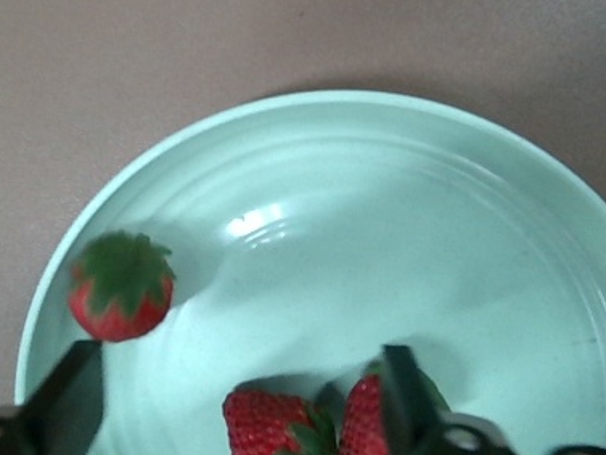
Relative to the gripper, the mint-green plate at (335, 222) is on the right.
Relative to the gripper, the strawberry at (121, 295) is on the left.
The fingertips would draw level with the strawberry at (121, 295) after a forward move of 0.019 m.
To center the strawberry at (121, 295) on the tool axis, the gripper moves 0.036 m to the left and 0.020 m up.
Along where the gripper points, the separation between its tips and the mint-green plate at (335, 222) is 0.037 m.
